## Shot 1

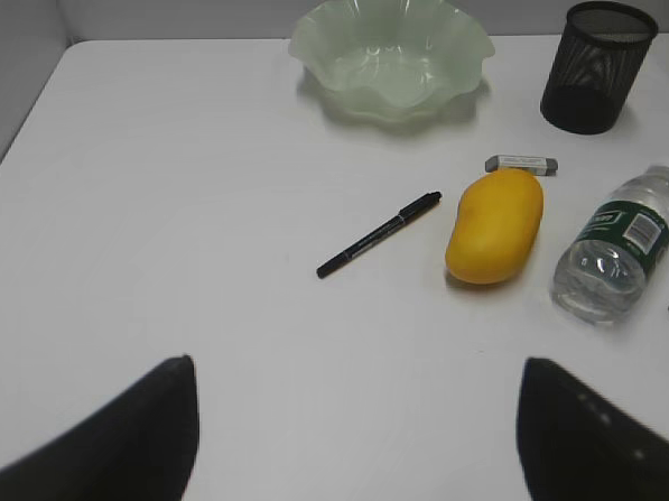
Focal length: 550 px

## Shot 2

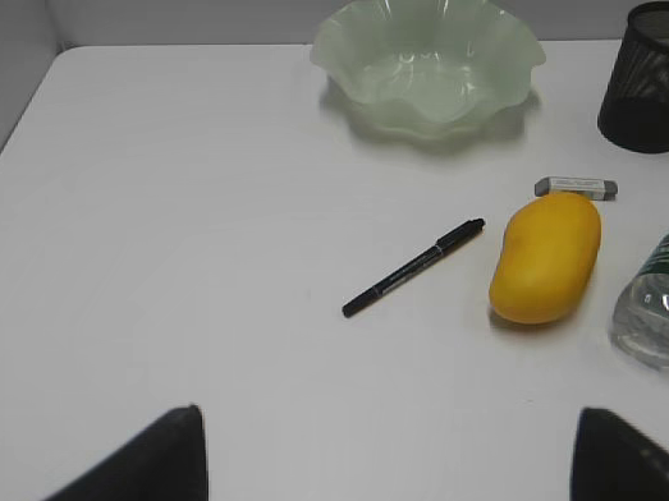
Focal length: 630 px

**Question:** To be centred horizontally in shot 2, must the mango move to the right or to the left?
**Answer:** left

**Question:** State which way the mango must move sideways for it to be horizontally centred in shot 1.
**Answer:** left

